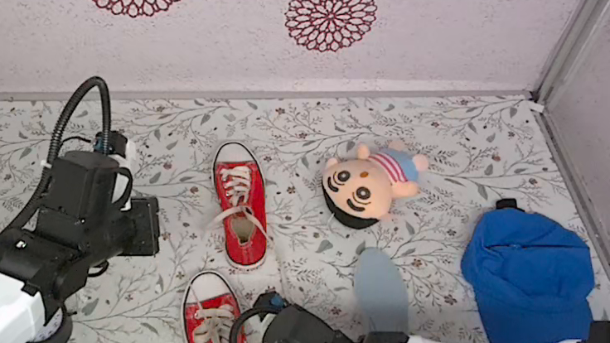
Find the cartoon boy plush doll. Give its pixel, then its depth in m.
(360, 189), 0.990 m
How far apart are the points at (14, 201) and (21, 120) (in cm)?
19.4
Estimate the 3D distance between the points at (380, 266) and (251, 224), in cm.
22.1
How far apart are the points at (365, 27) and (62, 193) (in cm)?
76.8
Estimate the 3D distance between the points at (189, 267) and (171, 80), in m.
0.429
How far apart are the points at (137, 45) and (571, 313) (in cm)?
86.5
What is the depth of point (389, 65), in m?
1.243
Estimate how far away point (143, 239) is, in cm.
71.5
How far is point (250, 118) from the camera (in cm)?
120.9
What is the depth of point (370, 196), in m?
0.982
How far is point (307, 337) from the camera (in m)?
0.654
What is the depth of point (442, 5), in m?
1.128
